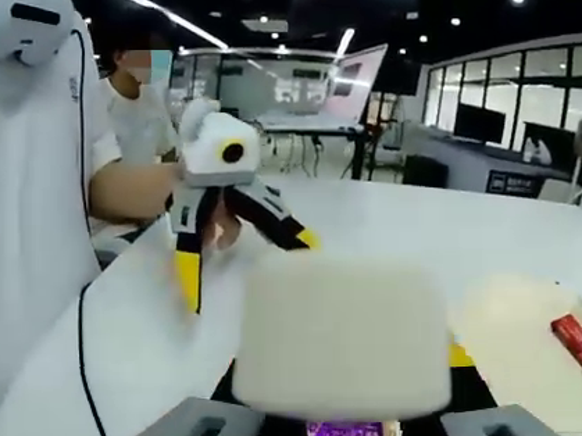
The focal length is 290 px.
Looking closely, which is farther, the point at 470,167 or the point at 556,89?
the point at 556,89

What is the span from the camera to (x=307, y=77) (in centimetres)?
490.7

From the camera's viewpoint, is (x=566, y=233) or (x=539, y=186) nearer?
(x=566, y=233)

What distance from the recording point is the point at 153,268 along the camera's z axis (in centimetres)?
31.7

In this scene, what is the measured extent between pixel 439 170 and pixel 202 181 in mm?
2725

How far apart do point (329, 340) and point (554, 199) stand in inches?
108.24

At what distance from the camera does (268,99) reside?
5178 millimetres

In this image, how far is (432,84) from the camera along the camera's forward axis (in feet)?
17.053

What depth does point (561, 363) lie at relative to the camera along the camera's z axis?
0.155 meters

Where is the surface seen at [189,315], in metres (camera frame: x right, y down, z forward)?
(-0.096, 0.089, 0.250)

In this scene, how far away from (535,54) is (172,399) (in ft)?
16.788

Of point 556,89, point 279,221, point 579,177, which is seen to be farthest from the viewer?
point 556,89

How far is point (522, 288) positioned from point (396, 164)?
4.074m

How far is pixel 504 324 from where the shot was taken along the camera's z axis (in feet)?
0.721

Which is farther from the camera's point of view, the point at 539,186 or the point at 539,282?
the point at 539,186

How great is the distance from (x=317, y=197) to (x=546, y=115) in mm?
4172

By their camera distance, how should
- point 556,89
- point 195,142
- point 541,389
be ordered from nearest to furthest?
point 541,389 < point 195,142 < point 556,89

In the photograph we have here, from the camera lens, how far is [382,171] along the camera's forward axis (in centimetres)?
385.7

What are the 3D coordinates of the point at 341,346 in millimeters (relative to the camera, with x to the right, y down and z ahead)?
(11, 30, 63)

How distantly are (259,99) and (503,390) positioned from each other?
18.479 feet

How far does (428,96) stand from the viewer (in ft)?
17.282

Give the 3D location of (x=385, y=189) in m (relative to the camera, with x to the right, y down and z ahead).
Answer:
(0.227, -0.069, 0.682)

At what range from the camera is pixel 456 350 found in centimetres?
7.8
